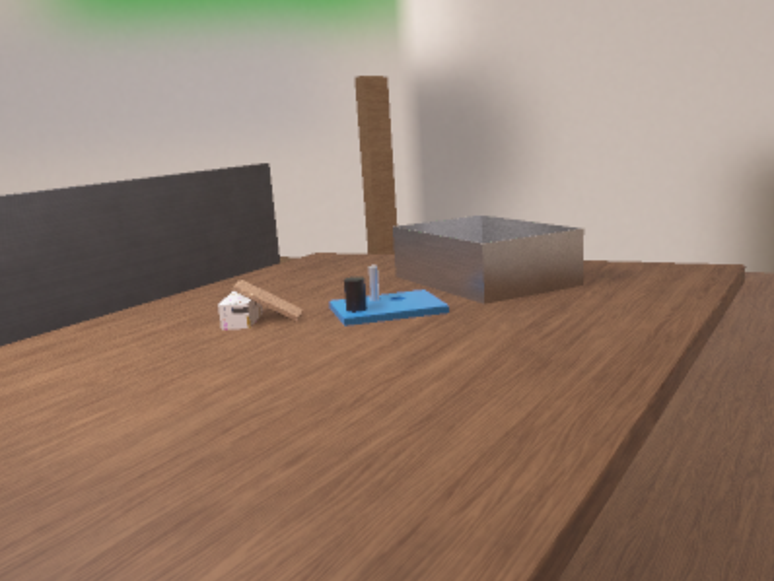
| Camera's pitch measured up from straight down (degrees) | 78 |
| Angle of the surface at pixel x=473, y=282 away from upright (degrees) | 0 |
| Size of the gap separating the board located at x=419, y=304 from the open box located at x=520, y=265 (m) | 0.038 |
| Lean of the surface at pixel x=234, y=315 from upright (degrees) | 1 |
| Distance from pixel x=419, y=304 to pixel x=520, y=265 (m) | 0.155 |
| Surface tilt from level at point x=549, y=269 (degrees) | 90 |
